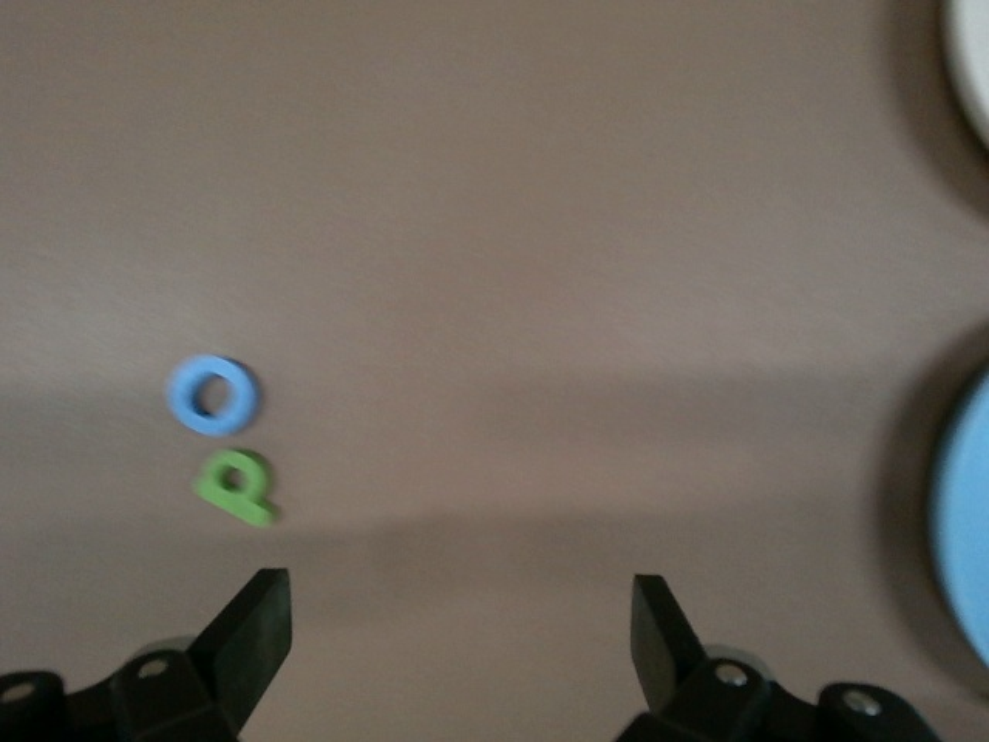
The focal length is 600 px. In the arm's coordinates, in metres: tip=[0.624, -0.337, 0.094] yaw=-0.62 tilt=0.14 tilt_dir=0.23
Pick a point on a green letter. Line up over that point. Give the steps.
Green letter: at (237, 486)
Spot straight below the gripper: (456, 524)
Error right in the picture ~ -0.092 m
Error up in the picture ~ 0.020 m
Picture right, in the arm's axes = (cos(yaw), sin(yaw)) = (cos(-0.62), sin(-0.62)) = (0.814, -0.581)
Picture up, in the arm's axes = (-sin(yaw), cos(yaw)) = (0.581, 0.814)
Move = error right * picture right + error up * picture up = -0.092 * (0.814, -0.581) + 0.020 * (0.581, 0.814) = (-0.063, 0.070) m
New position = tip + move = (0.624, -0.337) + (-0.063, 0.070) = (0.561, -0.267) m
Distance to move = sqrt((-0.063)**2 + 0.070**2) = 0.094 m
Lined up already (within 0.02 m)? 0.094 >= 0.02, so no
